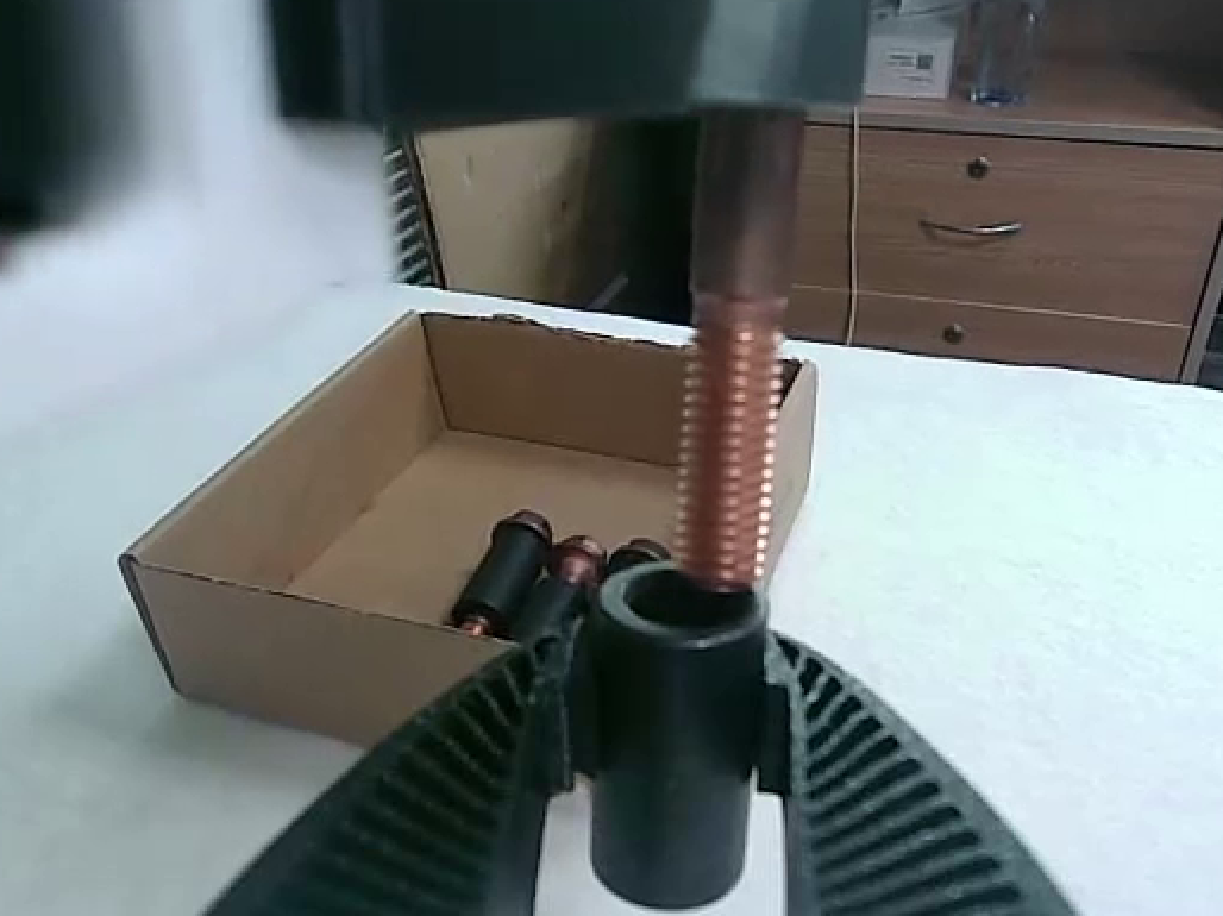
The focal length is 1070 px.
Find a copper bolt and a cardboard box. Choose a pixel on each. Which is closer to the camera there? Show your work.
Copper bolt: pixel (748, 151), depth ~ 10.5 cm
Cardboard box: pixel (488, 391), depth ~ 39.8 cm
Compare the depths: 10.5 < 39.8
Answer: copper bolt
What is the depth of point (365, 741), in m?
0.291
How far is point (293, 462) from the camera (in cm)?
33.0
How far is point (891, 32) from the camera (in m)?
1.632
